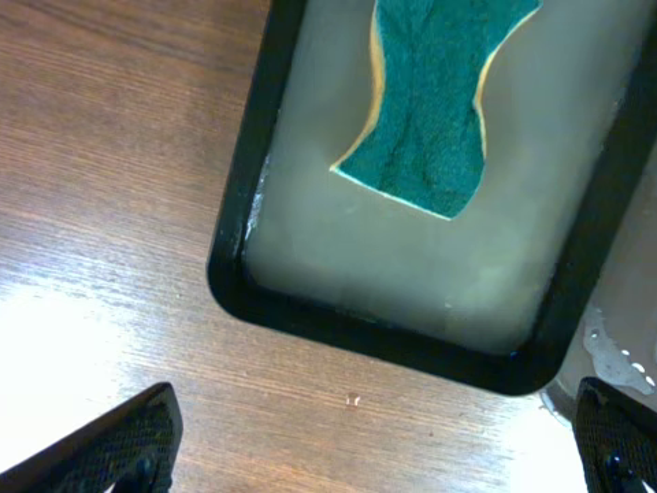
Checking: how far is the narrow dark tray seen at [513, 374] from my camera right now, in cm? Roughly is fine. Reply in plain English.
The depth of the narrow dark tray is 25 centimeters.

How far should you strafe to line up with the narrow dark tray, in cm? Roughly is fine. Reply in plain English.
The lateral move that lines the hand up with the narrow dark tray is 7 centimeters to the right.

